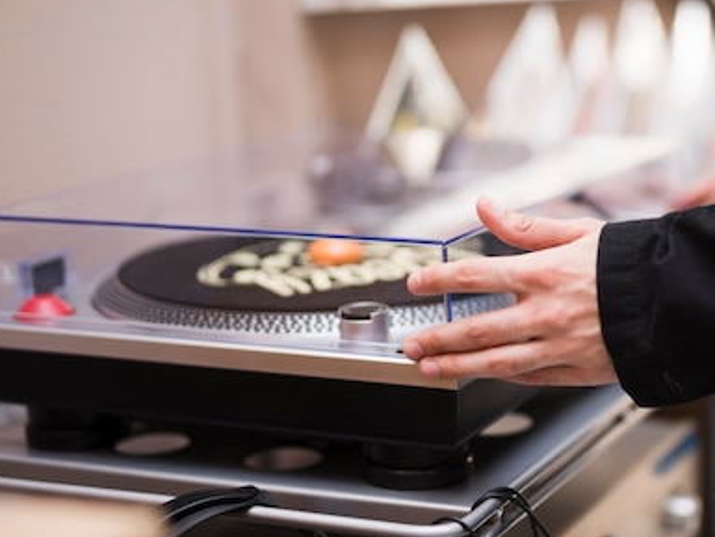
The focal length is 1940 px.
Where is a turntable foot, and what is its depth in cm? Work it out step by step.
Pixel: (415, 467)
Edge pixels: (364, 465), (472, 467)
Size in the image = √((472 − 364)² + (467 − 465)²) = 108 px
Actual size ≈ 7.1 cm
Depth = focal length × actual size / size in the image = 1940 × 7.1 / 108 = 127.5 cm
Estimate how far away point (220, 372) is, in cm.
130.0
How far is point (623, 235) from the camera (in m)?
1.159
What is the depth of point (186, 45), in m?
1.963
